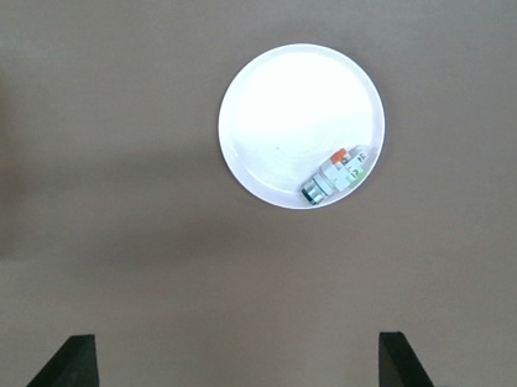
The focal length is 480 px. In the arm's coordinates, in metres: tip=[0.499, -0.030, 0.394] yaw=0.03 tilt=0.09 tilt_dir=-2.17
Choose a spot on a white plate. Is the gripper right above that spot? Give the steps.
White plate: pixel (301, 103)
Spot straight below the gripper: (275, 154)
Error right in the image ~ 0.030 m
Error up in the image ~ 0.059 m
Image right, in the arm's axes = (cos(yaw), sin(yaw)) = (cos(0.03), sin(0.03)) = (1.000, 0.030)
Image up, in the arm's axes = (-sin(yaw), cos(yaw)) = (-0.030, 1.000)
Move = error right * image right + error up * image up = 0.030 * (1.000, 0.030) + 0.059 * (-0.030, 1.000) = (0.028, 0.060) m
New position = tip + move = (0.499, -0.030) + (0.028, 0.060) = (0.527, 0.030) m
Length of the move = sqrt(0.028**2 + 0.060**2) = 0.066 m
Lined up (within 0.02 m)? 0.066 >= 0.02, so no
